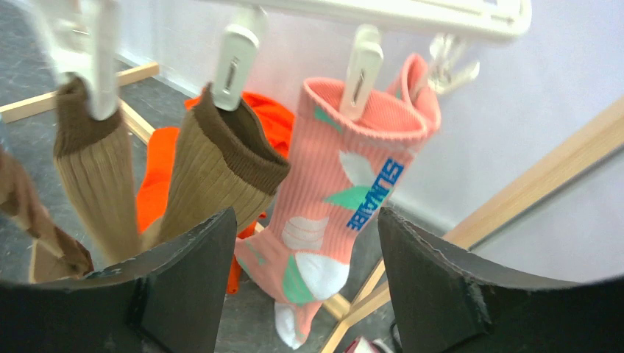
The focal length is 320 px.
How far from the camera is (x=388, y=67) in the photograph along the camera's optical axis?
49.7 cm

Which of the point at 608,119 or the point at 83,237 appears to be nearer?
the point at 608,119

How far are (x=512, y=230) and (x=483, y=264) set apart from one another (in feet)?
1.900

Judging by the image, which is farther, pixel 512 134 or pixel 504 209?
pixel 512 134

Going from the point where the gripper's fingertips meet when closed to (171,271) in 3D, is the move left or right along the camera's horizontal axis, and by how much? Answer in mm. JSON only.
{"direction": "left", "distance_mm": 33}

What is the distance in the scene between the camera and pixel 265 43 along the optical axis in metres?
0.550

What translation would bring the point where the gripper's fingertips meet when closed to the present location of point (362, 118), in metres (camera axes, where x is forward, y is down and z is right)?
(0.056, -0.055, 0.035)

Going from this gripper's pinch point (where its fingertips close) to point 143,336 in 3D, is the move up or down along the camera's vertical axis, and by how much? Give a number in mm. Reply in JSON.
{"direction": "down", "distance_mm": 17}

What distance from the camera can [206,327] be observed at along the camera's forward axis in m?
0.106

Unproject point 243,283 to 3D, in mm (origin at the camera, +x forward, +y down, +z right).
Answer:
(449, 150, -94)

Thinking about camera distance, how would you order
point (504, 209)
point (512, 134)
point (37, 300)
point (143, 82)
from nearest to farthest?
point (37, 300) < point (504, 209) < point (512, 134) < point (143, 82)

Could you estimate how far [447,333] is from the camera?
2.98 inches

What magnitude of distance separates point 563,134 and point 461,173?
157 mm

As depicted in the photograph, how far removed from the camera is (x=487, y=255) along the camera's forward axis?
59.4 centimetres

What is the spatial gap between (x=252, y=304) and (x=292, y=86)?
1.232 ft

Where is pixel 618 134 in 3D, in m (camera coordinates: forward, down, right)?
(0.160, -0.022, 0.156)

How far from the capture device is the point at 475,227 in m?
0.235

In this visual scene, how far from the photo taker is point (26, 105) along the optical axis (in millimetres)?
500

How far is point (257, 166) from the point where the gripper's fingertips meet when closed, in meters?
0.071

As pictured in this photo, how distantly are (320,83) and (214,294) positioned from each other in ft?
0.447

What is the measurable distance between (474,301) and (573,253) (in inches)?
19.28

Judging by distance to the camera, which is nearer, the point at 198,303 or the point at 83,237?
the point at 198,303

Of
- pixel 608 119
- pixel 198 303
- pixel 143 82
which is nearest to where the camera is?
pixel 198 303

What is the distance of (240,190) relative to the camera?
0.713 feet

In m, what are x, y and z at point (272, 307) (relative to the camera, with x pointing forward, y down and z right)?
(0.441, 0.180, -0.052)

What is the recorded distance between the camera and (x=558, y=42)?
39.8cm

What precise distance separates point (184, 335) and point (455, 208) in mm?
622
